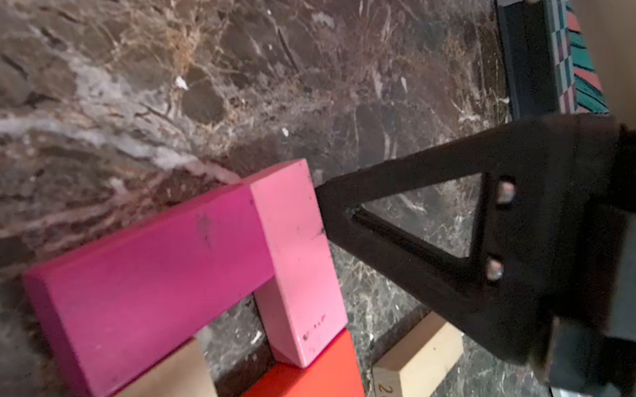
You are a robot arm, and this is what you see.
nearest pick (pixel (x=39, y=368), pixel (x=585, y=327)) ... Pixel (x=39, y=368)
camera range to pixel (x=466, y=373) ... 28.4 cm
pixel (x=398, y=54) depth value ... 24.1 cm
viewer distance to pixel (x=549, y=221) ... 11.8 cm
